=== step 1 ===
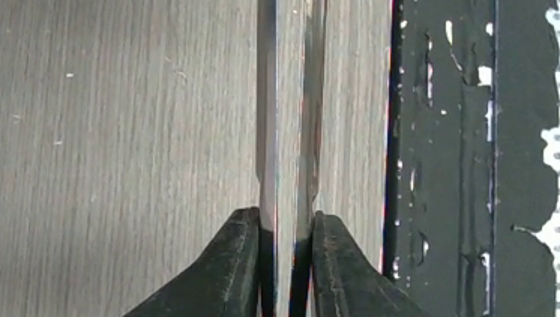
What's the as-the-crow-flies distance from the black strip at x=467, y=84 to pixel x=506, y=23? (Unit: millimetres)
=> 47 mm
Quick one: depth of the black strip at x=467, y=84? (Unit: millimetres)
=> 381 mm
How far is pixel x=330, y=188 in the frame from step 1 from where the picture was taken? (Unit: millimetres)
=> 356 mm
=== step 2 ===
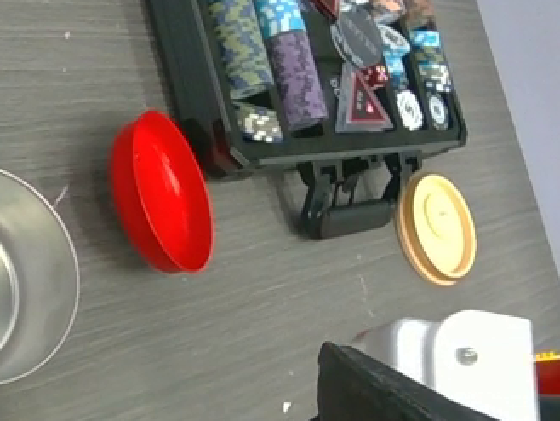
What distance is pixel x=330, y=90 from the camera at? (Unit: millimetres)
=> 655 mm
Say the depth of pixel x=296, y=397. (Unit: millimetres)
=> 584 mm
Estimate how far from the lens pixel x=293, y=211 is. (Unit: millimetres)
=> 641 mm
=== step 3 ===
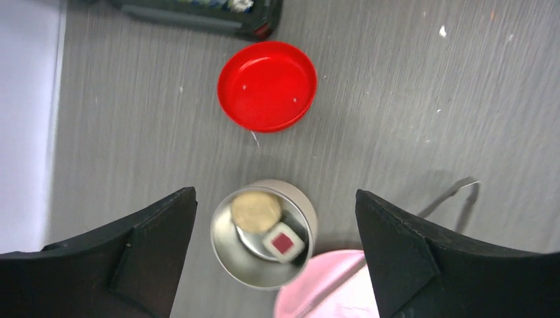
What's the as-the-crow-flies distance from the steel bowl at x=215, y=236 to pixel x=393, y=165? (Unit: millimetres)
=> 220 mm
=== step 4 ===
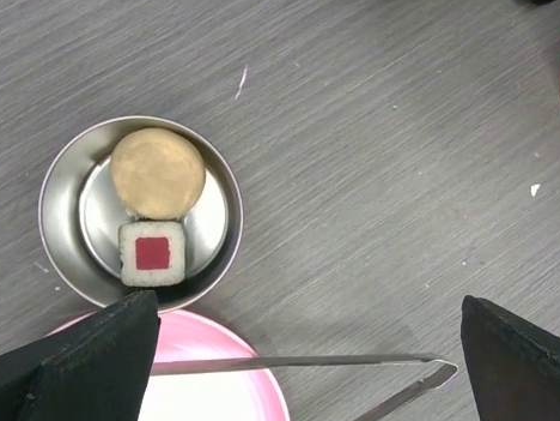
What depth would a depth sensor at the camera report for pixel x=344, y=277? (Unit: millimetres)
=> 382 mm
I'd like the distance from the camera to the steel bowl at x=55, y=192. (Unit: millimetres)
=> 317 mm
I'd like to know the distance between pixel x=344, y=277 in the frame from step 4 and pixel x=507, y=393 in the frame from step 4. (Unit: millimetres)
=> 274 mm
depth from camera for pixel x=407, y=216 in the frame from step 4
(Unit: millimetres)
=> 387 mm
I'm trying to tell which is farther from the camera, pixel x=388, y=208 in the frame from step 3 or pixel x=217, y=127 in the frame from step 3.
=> pixel x=217, y=127 in the frame from step 3
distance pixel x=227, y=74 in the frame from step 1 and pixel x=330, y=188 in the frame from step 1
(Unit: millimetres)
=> 84 mm
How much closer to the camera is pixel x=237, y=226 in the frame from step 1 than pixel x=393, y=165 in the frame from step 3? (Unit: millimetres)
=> 197 mm
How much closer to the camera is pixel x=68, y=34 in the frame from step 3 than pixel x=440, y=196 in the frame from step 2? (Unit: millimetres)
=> 363 mm
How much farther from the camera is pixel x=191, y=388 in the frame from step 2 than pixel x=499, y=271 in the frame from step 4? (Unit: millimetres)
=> 113 mm
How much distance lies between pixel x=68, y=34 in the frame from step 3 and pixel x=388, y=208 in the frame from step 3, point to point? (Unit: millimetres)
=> 521 mm
